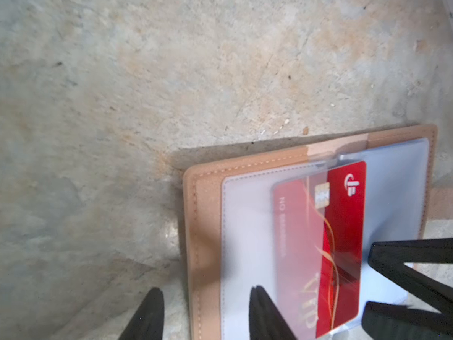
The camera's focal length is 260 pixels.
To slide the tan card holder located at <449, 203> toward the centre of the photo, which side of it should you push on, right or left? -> Right.
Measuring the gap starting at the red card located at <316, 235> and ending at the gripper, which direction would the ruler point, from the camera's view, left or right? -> Left.
